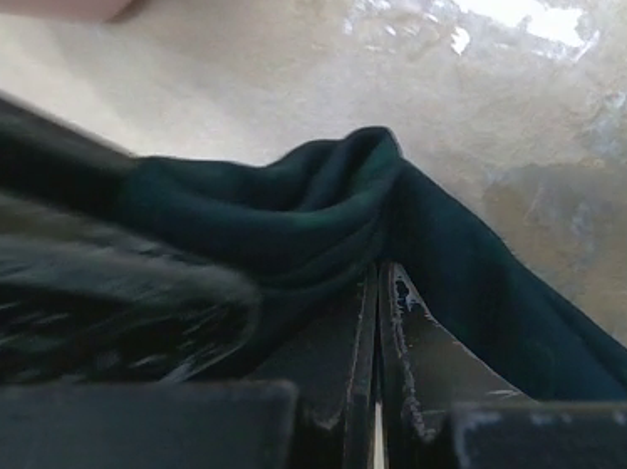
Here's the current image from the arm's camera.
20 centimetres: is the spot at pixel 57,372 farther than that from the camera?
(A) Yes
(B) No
(B)
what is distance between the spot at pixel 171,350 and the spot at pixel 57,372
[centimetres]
1.3 centimetres
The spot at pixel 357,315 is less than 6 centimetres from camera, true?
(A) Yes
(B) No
(B)
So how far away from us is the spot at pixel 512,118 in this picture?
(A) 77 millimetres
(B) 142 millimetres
(B)
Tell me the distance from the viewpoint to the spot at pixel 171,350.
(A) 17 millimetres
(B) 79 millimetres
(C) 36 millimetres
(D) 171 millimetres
(B)
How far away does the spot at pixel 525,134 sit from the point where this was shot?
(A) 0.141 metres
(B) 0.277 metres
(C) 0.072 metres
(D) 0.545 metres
(A)
